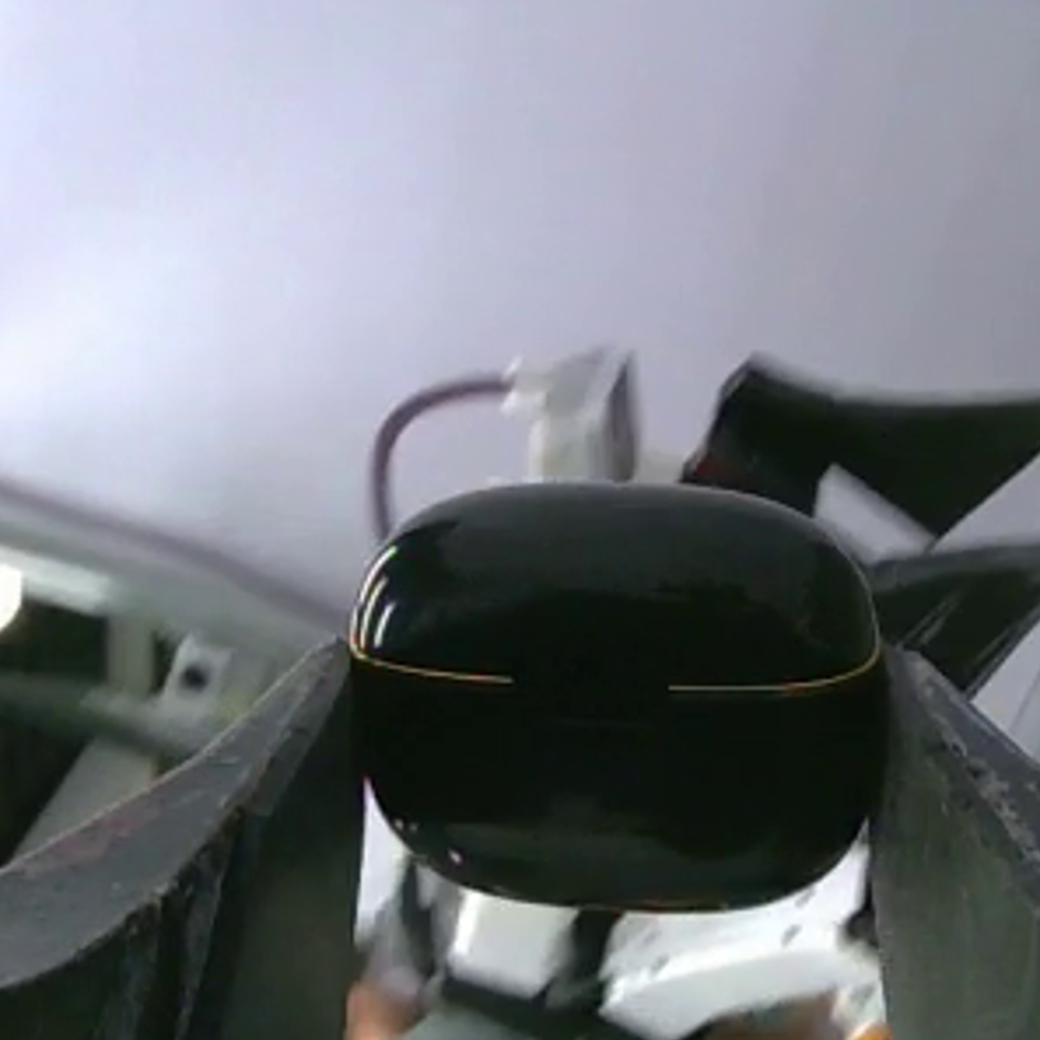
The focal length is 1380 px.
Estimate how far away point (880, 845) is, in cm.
14.0
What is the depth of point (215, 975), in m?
0.085
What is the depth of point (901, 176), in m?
0.748
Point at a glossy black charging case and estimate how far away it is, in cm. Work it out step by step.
Pixel: (618, 688)
Edge pixels: (619, 488), (619, 908)
Apparent size = 908 - 488 = 420 px
Actual size: about 4.1 cm
Distance from the camera = focal length * actual size / apparent size = 1380 * 4.1 / 420 = 13.5 cm
